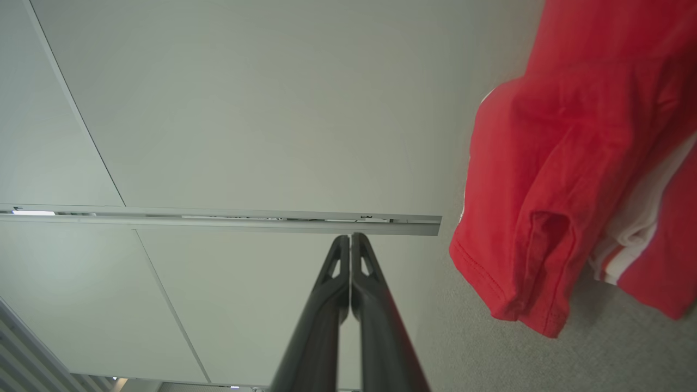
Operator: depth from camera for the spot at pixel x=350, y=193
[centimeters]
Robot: 66.3
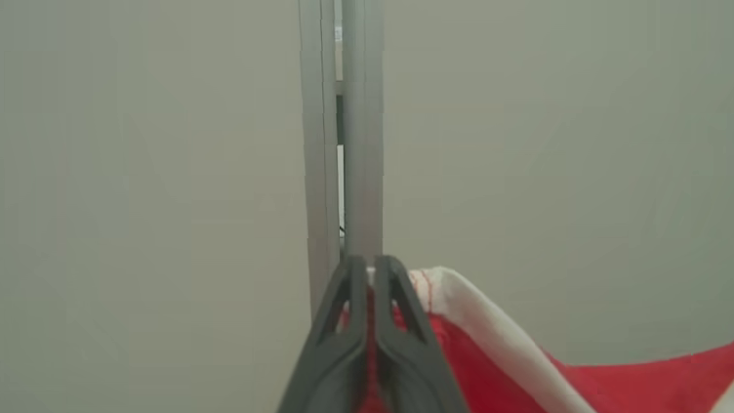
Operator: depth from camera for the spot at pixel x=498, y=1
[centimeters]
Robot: 43.9
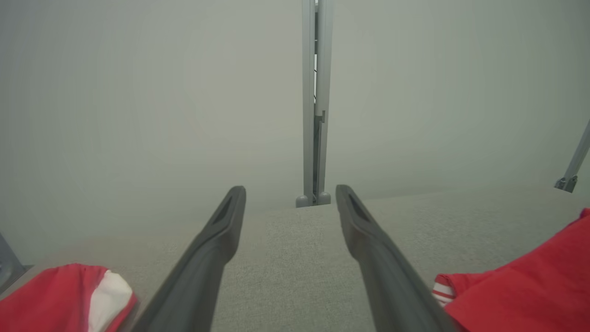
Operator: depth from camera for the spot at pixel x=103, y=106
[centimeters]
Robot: 53.7
